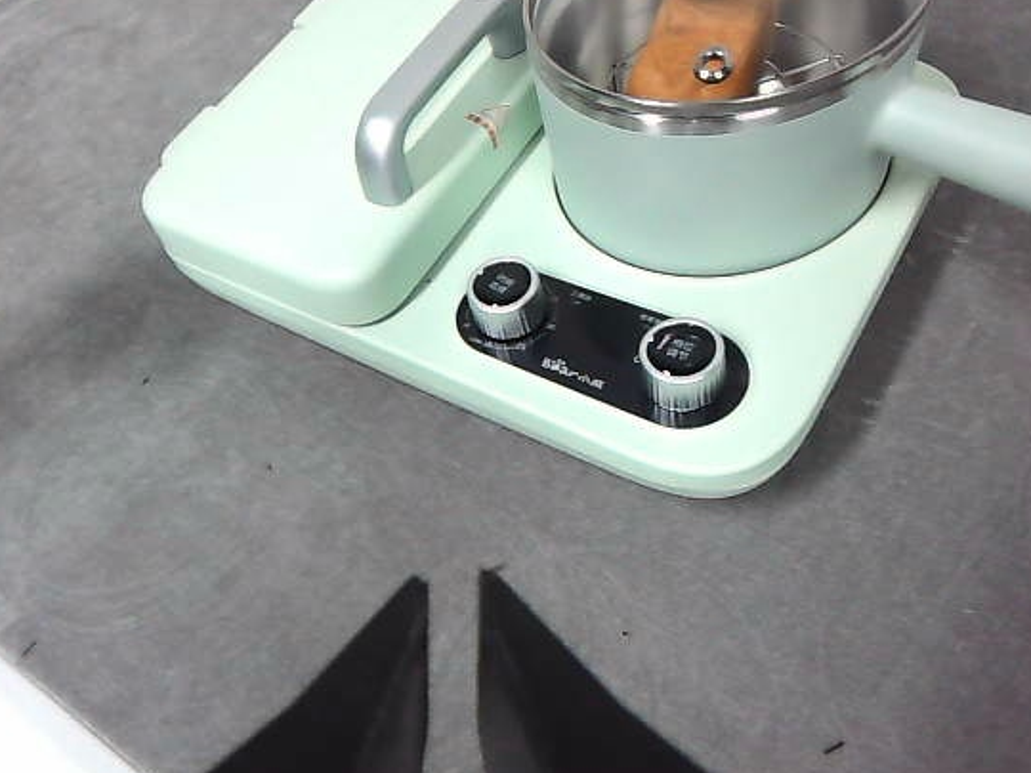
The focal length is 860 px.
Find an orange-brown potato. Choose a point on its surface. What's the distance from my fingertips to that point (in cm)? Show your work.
Where the fingertips would meet: pixel (455, 605), depth ~ 12.3 cm
Orange-brown potato: pixel (699, 35), depth ~ 34.8 cm
Ahead = object depth - fingertip depth = 34.8 - 12.3 = 22.5 cm
Right of the fingertips ~ 10.0 cm
Down from the fingertips ~ -17.6 cm
Straight-line distance = sqrt(ahead**2 + right**2 + down**2) = sqrt(22.5**2 + 10.0**2 + (-17.6)**2) = 30.3 cm
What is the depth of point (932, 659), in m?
0.327
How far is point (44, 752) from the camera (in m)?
0.391
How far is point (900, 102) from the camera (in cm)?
32.4
